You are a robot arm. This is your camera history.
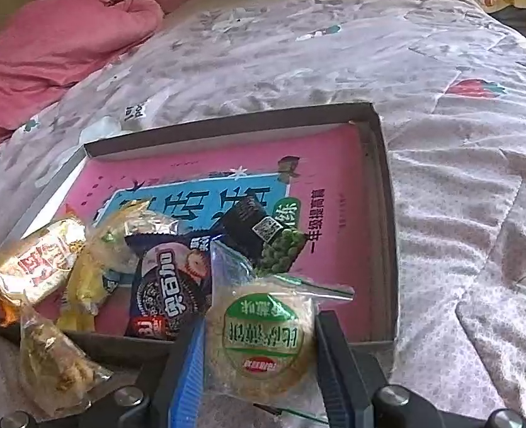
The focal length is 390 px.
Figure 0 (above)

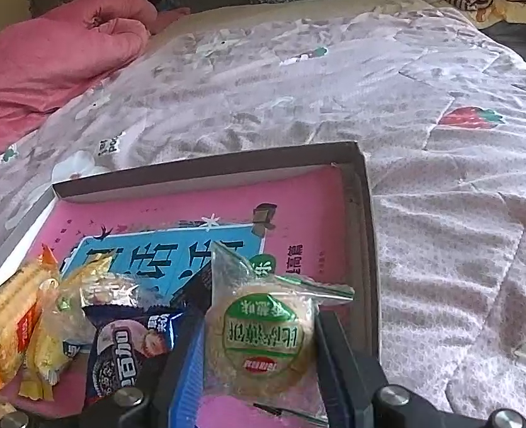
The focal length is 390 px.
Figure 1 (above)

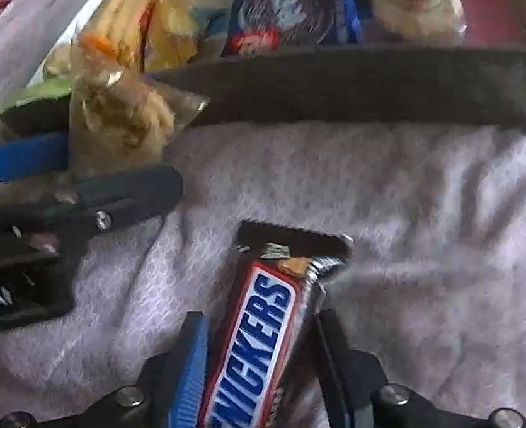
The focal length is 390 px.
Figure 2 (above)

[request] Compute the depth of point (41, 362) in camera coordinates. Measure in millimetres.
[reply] Approximately 138 mm
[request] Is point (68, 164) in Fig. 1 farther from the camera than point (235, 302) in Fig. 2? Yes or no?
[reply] Yes
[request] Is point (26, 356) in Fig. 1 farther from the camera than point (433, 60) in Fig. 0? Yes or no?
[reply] No
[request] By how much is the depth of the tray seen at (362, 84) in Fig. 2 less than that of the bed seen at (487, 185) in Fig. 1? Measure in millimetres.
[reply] 129 mm
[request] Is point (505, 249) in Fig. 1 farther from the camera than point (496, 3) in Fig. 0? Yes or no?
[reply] No
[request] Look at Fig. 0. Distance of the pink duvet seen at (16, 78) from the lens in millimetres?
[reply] Approximately 658 mm
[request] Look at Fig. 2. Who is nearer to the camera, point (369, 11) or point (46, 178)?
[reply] Point (369, 11)
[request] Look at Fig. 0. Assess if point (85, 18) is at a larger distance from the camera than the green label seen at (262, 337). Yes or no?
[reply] Yes
